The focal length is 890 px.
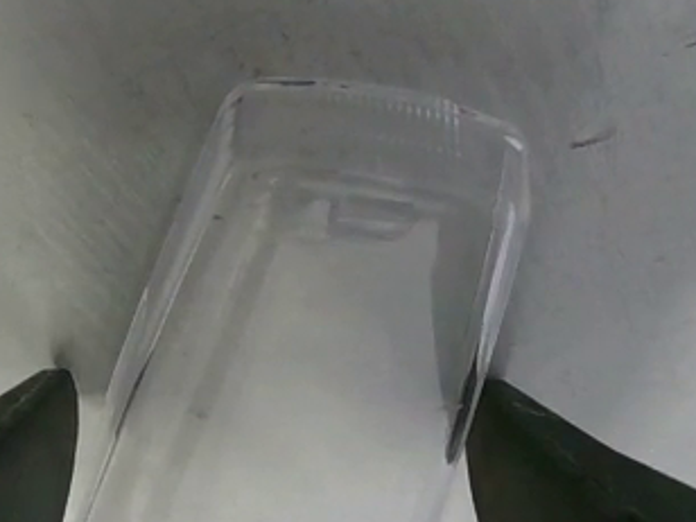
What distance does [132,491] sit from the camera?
0.178m

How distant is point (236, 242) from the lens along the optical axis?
123 mm

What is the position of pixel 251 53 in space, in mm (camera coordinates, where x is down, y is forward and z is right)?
(-23, 100, -11)

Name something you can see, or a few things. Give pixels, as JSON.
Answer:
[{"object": "clear cover", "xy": [315, 292]}]

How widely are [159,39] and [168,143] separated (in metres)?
0.015

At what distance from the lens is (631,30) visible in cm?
9.8

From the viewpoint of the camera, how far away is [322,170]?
0.372 feet

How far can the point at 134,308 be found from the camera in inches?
5.27

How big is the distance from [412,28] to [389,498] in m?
0.109

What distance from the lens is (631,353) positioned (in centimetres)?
14.2

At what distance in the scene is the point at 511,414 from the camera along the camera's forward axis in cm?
12.5

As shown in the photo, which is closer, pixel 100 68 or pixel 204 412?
pixel 100 68

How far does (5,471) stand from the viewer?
108 millimetres

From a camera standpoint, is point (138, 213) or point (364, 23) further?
point (138, 213)

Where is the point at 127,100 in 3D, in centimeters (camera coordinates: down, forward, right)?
(-1.9, 10.5, -2.6)

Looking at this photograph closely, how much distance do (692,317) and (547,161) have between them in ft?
0.133

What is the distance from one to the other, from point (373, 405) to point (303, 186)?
0.053 metres

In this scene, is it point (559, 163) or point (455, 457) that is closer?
point (559, 163)
